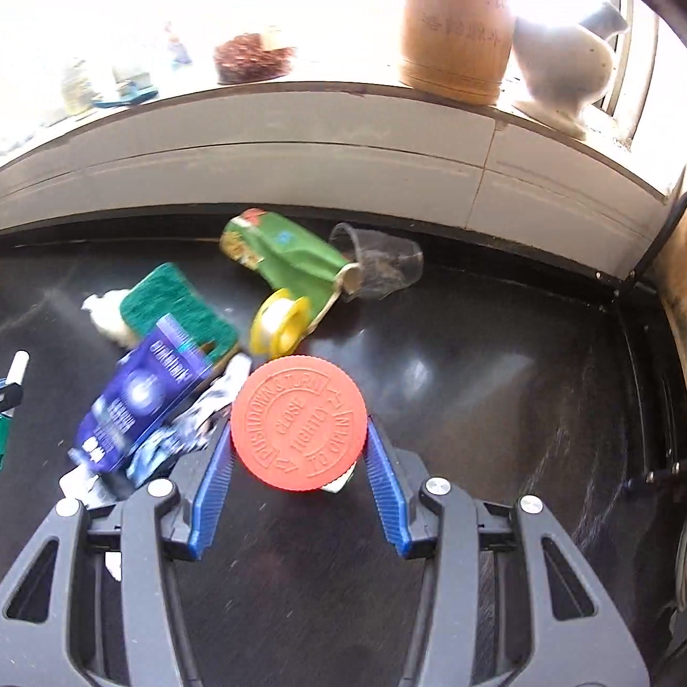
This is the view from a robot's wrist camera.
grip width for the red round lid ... 0.048 metres.
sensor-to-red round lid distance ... 0.111 metres.
